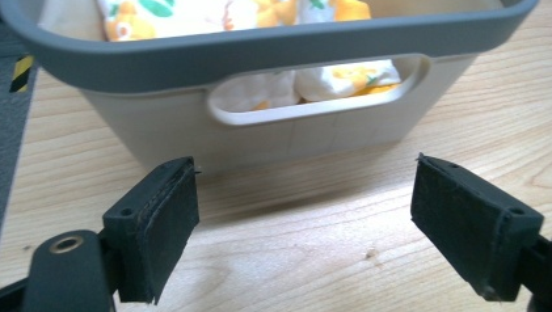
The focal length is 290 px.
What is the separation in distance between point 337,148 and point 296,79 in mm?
46

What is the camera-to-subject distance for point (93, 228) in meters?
0.138

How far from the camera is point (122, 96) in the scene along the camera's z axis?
0.087 metres

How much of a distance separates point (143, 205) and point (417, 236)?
0.446 ft

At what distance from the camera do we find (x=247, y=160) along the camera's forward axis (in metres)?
0.150

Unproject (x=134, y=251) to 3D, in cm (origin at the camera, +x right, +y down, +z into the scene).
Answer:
(-3.2, 2.2, 6.4)

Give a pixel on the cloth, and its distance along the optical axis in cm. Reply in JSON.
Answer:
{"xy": [345, 76], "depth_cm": 15.9}

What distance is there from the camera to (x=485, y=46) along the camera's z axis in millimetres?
107

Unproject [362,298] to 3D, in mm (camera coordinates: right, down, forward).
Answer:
(40, 66, 130)

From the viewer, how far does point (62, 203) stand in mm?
144

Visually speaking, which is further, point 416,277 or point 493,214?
point 416,277

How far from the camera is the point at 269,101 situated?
5.92 inches

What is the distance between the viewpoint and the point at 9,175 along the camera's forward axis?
805 millimetres

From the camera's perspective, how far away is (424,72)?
114 mm

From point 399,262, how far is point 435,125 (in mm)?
100

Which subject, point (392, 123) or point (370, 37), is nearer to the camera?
point (370, 37)

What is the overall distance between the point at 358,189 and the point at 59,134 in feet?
0.580

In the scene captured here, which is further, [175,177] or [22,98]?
[22,98]
